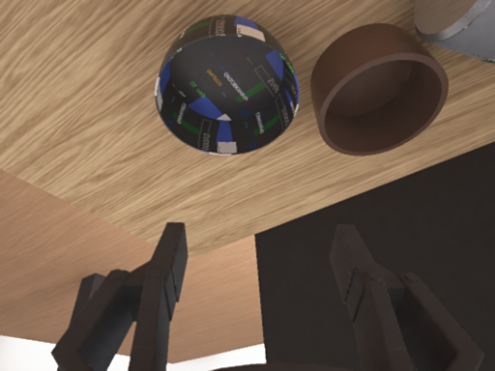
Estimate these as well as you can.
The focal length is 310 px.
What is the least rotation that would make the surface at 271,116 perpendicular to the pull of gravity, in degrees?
80

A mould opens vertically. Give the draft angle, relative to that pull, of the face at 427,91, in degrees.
2

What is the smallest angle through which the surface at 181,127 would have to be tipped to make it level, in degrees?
86

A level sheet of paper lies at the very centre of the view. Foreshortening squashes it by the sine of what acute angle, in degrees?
39

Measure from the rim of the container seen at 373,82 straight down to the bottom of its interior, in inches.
2

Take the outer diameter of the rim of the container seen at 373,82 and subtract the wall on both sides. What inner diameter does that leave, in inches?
4

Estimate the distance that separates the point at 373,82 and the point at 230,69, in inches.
5

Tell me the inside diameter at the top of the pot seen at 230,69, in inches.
4

